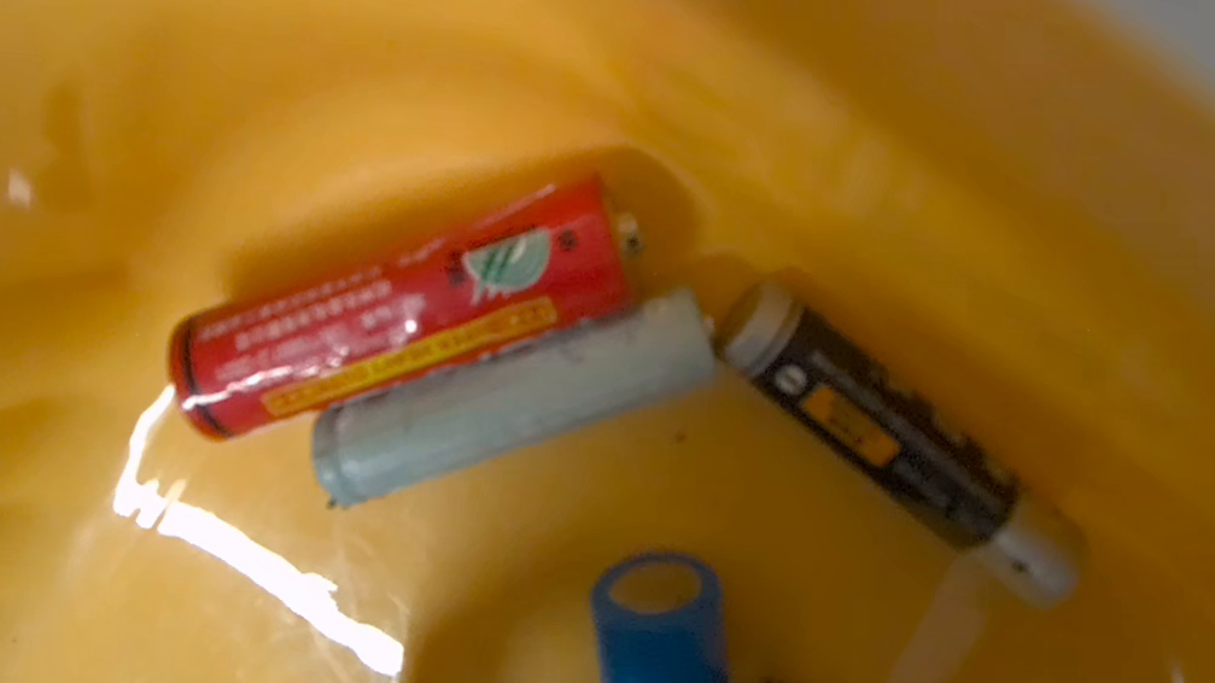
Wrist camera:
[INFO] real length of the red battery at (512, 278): 5cm
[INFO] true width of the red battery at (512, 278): 1cm
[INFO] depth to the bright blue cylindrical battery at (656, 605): 9cm
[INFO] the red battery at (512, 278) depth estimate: 8cm
